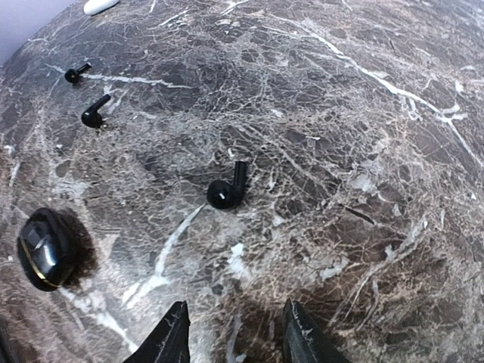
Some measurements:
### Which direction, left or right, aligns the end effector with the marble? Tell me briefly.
Right for the marble.

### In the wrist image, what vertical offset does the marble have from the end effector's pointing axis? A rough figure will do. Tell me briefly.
7 cm up relative to the gripper axis.

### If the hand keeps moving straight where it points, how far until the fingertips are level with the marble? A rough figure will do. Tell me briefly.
Roughly 10 cm.

